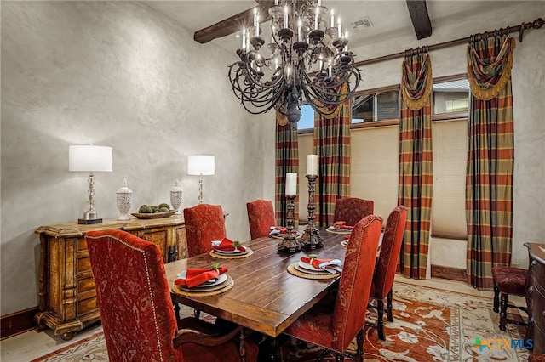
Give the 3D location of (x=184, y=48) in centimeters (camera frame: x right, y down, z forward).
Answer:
(-114, -173, 379)

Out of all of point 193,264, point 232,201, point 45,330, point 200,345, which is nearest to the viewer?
point 200,345

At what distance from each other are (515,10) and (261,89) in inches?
121

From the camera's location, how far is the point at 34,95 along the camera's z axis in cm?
245

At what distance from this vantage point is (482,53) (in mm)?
3271

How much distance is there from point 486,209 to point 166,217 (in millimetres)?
3501

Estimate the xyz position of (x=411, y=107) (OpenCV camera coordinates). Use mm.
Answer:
(1726, -913, 3623)

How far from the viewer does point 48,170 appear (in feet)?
8.34

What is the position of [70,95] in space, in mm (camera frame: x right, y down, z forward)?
(-1848, -782, 2670)

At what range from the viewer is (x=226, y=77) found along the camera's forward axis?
14.8 feet

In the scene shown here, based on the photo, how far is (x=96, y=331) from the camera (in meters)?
2.39

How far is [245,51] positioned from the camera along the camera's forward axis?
2.21 meters

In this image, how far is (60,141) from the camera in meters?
2.60

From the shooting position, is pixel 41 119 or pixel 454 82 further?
pixel 454 82

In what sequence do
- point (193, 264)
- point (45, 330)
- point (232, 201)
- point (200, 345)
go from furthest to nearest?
point (232, 201) > point (45, 330) > point (193, 264) > point (200, 345)

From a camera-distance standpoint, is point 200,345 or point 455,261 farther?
point 455,261

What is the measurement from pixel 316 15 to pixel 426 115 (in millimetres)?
2215

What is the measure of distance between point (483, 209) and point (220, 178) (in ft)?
10.9

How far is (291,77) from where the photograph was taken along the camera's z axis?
7.22ft

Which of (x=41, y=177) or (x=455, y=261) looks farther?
(x=455, y=261)

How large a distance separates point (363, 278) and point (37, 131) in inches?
110

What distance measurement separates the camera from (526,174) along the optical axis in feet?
10.3

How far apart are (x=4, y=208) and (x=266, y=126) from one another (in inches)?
142
